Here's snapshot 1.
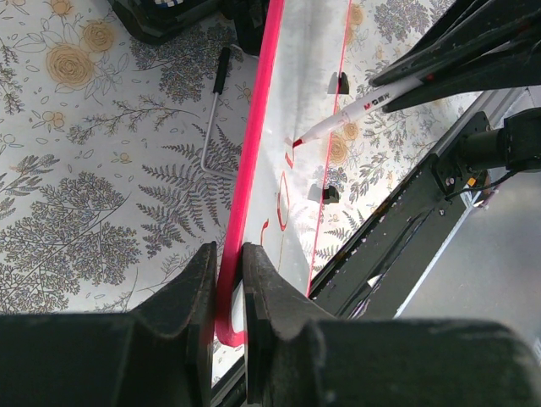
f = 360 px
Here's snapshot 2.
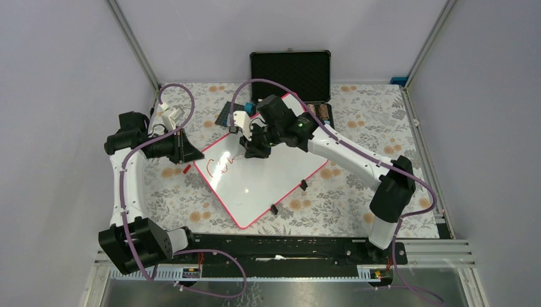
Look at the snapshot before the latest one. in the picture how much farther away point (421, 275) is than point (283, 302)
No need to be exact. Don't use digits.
Forty-nine centimetres.
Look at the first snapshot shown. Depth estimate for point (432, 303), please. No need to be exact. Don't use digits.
Fifty-eight centimetres.
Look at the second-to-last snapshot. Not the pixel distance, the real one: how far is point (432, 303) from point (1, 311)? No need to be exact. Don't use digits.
Fifty-seven centimetres.
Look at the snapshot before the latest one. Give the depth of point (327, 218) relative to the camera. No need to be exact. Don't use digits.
Forty-eight centimetres.
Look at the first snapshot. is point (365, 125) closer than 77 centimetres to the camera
Yes.
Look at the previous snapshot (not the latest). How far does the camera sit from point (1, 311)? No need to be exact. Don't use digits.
Twenty-seven centimetres.
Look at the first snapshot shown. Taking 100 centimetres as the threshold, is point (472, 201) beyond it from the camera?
No.
